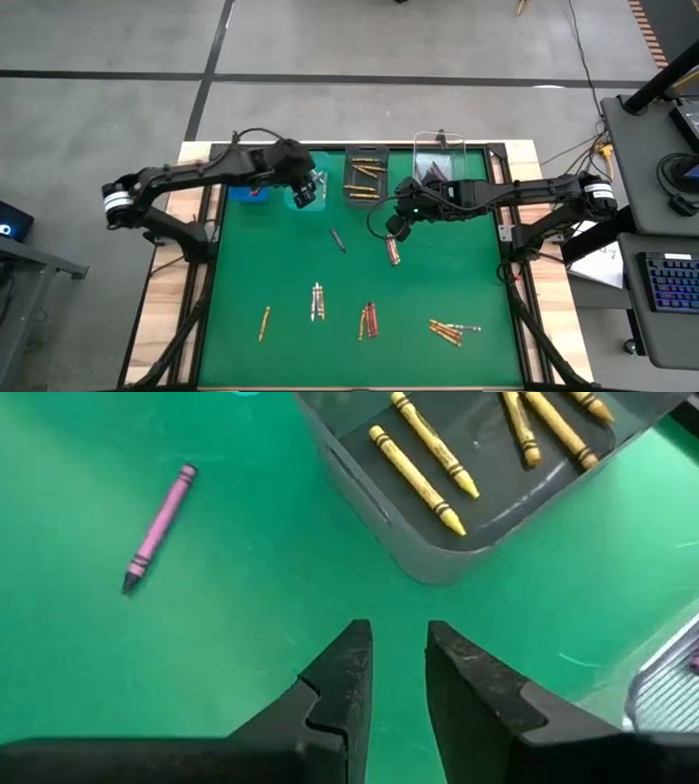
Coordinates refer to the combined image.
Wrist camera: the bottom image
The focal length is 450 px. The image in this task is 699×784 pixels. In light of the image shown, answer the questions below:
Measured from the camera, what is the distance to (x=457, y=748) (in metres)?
0.084

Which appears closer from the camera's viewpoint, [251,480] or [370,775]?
[370,775]

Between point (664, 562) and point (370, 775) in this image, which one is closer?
point (370, 775)

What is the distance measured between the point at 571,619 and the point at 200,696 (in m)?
0.220

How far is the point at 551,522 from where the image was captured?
281 millimetres

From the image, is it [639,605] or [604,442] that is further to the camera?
[604,442]

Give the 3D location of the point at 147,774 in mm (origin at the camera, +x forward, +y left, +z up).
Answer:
(35, 15, -14)

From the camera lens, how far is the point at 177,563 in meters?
0.282

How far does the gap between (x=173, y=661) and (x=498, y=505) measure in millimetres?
218

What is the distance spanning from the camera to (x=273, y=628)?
26.9 cm

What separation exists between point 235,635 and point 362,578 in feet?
0.270

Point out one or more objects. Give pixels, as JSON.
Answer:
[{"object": "grey bin", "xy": [396, 553]}]

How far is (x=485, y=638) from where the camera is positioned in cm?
26.3

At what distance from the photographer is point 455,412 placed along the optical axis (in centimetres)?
29.9

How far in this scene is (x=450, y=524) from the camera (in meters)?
0.272

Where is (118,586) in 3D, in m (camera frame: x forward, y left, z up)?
(0.280, 0.141, 0.001)

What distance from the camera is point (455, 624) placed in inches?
10.45

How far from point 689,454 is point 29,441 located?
45.1cm
